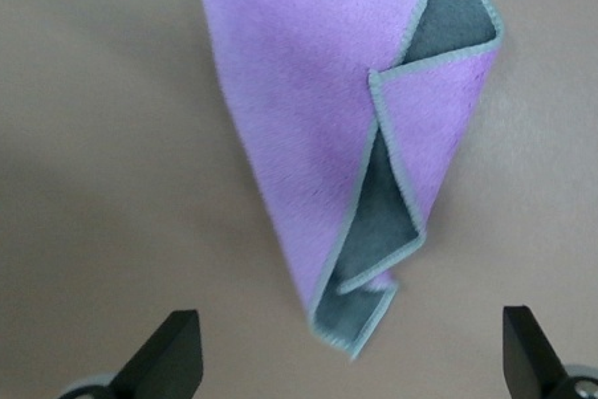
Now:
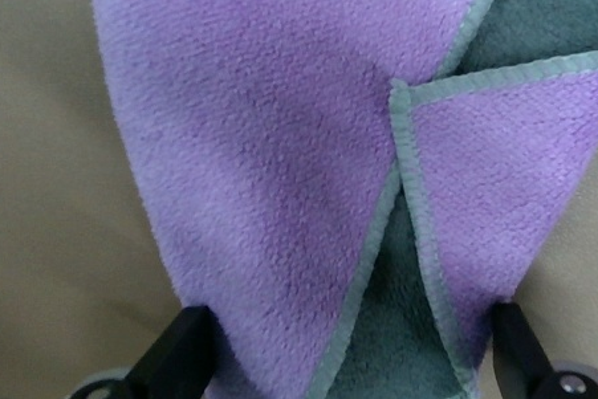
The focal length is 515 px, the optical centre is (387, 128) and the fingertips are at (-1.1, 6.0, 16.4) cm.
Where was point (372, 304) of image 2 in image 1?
[368, 189]
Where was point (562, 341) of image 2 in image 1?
[472, 209]
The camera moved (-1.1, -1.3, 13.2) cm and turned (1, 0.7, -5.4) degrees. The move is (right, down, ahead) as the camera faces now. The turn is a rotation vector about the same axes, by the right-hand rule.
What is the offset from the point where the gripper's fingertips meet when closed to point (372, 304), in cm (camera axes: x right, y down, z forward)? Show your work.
In image 1: (368, 189)
Lens distortion: small
Corrected for the turn = (368, 189) rotated by (-1, -0.7, 5.4) degrees = (356, 196)
Parallax in y = 196 - 304 = -108 px
Pixels from centre = 196 - 128 = 68 px
Depth = (focal length · move down - pixels from centre · move ahead) / parallax = (515 · (-1.3) - 68 · 13.2) / (-108) = (-669.5 - 897.6) / (-108) = -1567.1 / (-108) = 14.5 cm
Right of the camera = (x - centre x) · depth / focal length = (372 - 387) · 14.5 / 515 = -0.4 cm
Down from the camera = (y - centre y) · depth / focal length = (304 - 128) · 14.5 / 515 = 5.0 cm
Offset = (right, down, depth) - fingertips = (-0.4, 5.0, 14.5) - (-1.1, 6.0, 16.4) = (0.7, -1.0, -1.9) cm
Between the fingers? maybe
